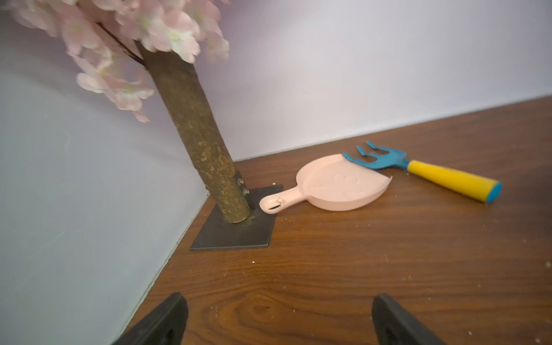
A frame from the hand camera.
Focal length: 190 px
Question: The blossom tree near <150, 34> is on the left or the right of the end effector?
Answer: left

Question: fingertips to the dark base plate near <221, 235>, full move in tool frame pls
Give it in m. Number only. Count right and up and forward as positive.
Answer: (-0.094, -0.130, 0.200)

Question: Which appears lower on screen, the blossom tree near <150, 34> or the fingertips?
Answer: The fingertips.

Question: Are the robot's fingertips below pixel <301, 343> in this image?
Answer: Nope.

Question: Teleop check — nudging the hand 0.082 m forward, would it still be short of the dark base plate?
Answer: Yep.

